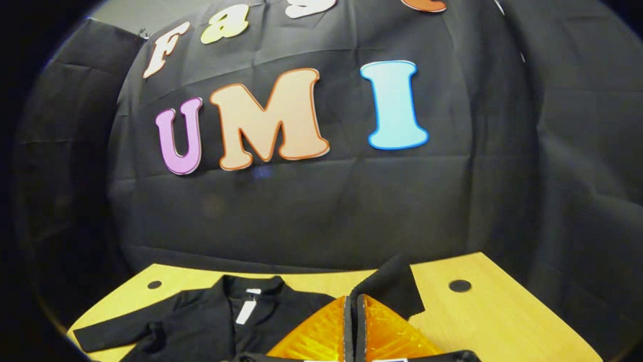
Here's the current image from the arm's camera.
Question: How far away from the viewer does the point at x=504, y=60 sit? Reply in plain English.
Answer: Measured from the camera, the point at x=504, y=60 is 0.531 meters away.

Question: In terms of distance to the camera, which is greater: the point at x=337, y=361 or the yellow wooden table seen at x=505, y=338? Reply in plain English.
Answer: In this photo, of the point at x=337, y=361 and the yellow wooden table seen at x=505, y=338, the more distant one is the yellow wooden table seen at x=505, y=338.

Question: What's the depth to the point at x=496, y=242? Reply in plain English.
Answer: Measured from the camera, the point at x=496, y=242 is 0.581 meters away.

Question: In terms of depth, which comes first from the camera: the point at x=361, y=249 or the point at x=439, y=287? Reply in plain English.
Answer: Of the point at x=361, y=249 and the point at x=439, y=287, nearest the camera position is the point at x=439, y=287.

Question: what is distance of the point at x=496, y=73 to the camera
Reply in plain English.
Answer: The point at x=496, y=73 sits 0.544 meters from the camera.

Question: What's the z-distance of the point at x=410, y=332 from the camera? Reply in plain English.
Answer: The camera is separated from the point at x=410, y=332 by 0.083 meters.

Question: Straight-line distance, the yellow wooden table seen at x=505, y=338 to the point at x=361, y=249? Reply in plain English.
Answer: The distance from the yellow wooden table seen at x=505, y=338 to the point at x=361, y=249 is 0.488 meters.

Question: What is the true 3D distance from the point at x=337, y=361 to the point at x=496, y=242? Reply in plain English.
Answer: From the point at x=337, y=361 to the point at x=496, y=242 it is 0.769 meters.

